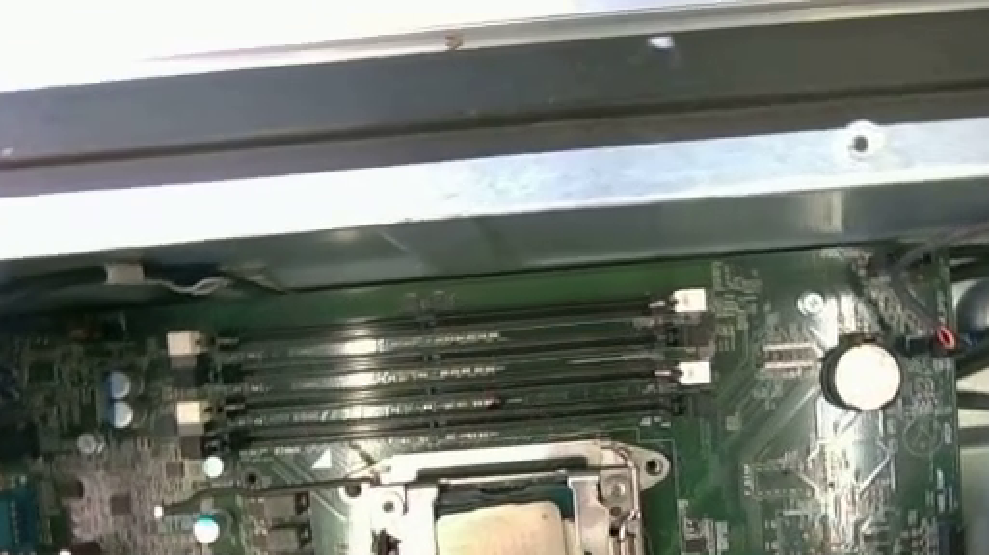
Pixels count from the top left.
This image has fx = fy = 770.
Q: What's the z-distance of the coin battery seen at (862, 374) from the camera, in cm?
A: Its depth is about 23.1 centimetres.
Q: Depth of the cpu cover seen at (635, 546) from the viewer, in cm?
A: Around 23.5 centimetres.
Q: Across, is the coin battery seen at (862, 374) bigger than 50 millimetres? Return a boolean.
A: false
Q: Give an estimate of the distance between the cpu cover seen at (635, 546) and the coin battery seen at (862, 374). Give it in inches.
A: Somewhere around 3.4 inches.
